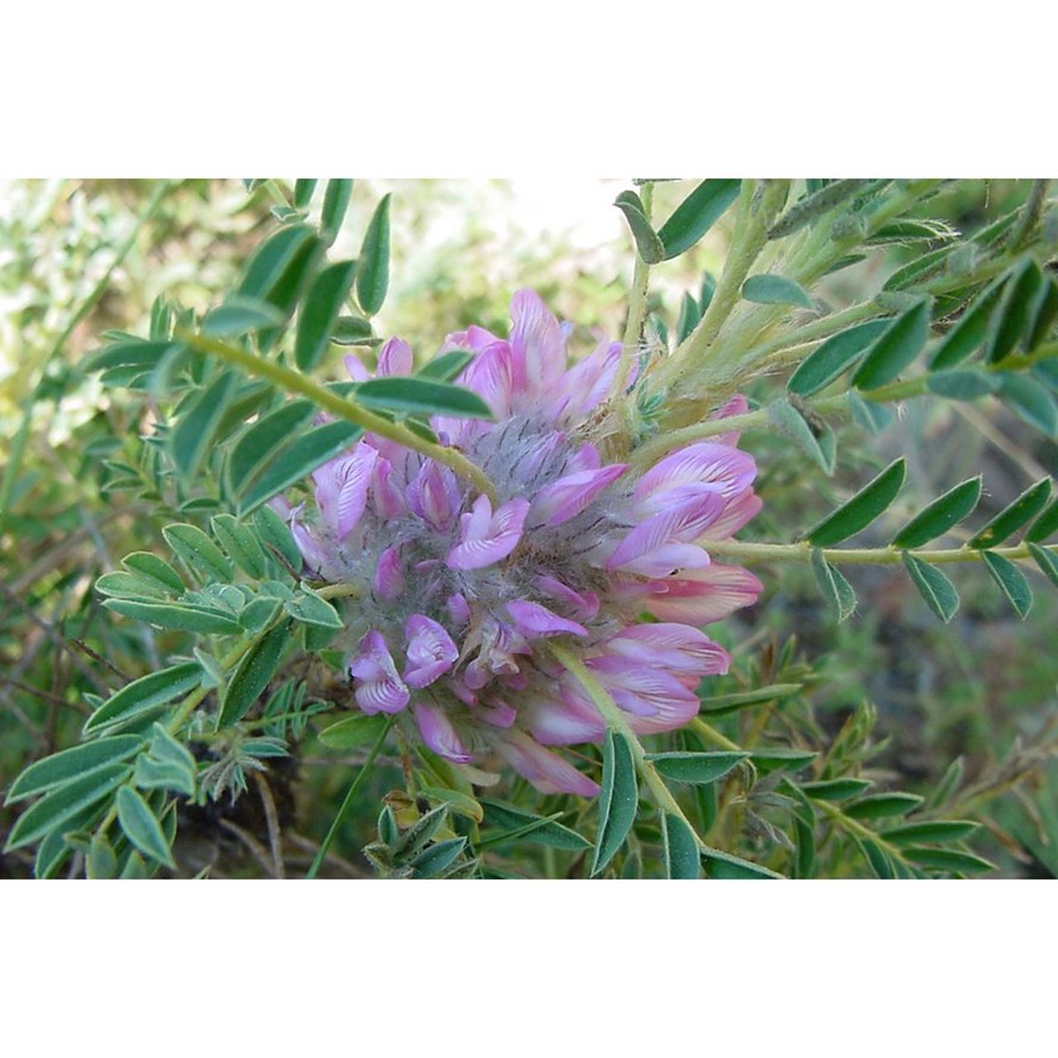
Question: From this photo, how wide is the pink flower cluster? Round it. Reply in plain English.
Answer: I'd say 6 cm.

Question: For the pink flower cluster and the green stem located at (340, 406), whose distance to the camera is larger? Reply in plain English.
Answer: Probably the pink flower cluster.

